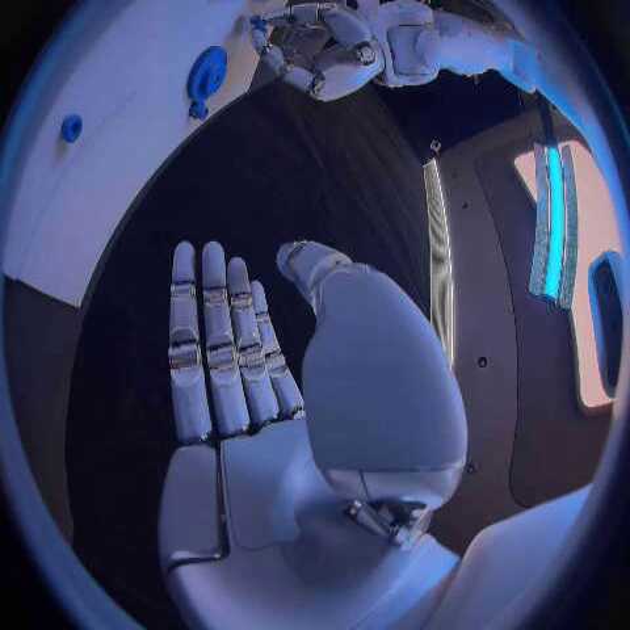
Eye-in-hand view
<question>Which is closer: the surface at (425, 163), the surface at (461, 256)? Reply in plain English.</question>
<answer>Should be the surface at (461, 256).</answer>
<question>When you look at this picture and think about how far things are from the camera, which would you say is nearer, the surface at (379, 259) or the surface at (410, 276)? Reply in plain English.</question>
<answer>Pretty sure it's the surface at (379, 259).</answer>
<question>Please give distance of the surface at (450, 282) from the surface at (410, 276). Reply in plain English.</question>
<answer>Just about 0.68 m.</answer>
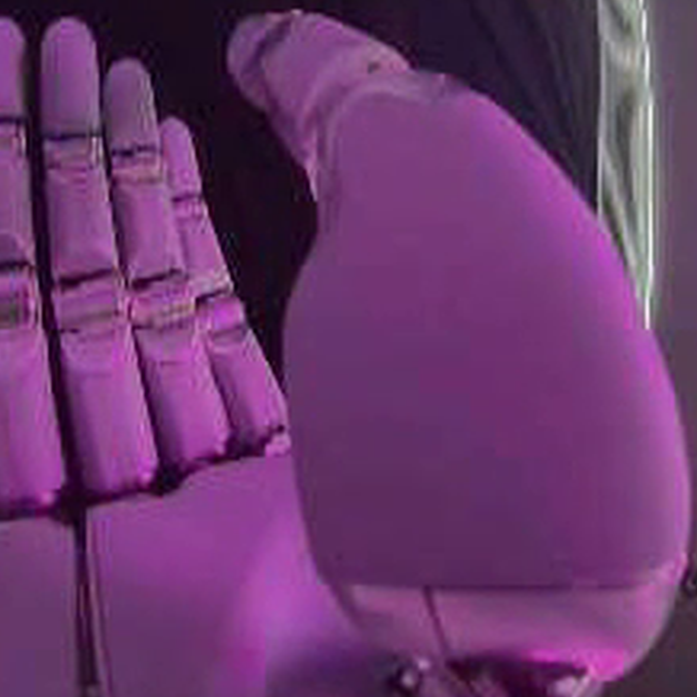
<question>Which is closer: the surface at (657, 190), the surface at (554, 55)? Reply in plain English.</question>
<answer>Should be the surface at (554, 55).</answer>
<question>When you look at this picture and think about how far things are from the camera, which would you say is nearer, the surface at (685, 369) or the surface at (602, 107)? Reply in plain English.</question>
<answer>Pretty sure it's the surface at (685, 369).</answer>
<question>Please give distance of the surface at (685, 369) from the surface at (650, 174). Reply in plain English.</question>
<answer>Just about 0.66 m.</answer>
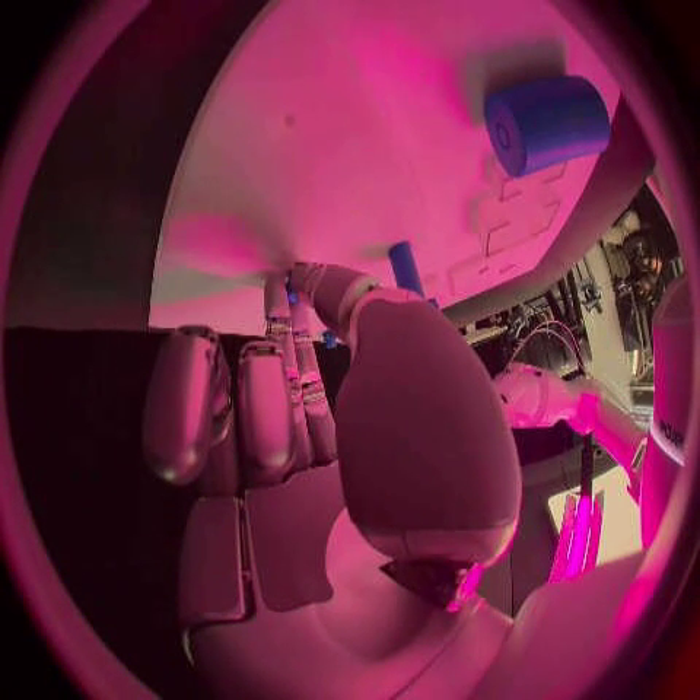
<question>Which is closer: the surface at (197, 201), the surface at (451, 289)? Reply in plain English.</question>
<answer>Should be the surface at (197, 201).</answer>
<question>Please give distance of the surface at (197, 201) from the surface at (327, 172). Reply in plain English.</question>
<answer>Just about 0.06 m.</answer>
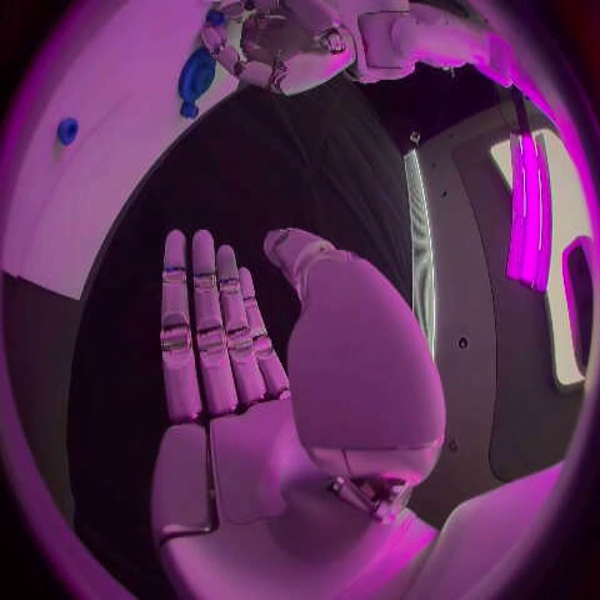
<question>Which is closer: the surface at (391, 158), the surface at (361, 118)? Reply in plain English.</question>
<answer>Should be the surface at (361, 118).</answer>
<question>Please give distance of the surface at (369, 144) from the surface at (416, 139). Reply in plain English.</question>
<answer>Just about 1.42 m.</answer>
